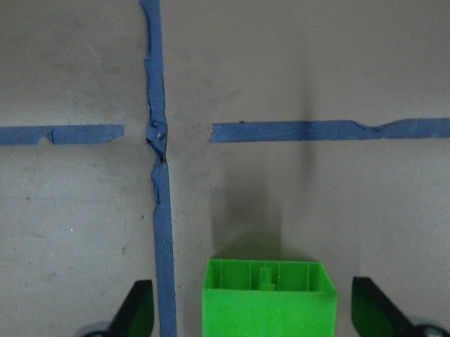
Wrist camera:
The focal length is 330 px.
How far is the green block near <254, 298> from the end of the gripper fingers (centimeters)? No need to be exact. 1
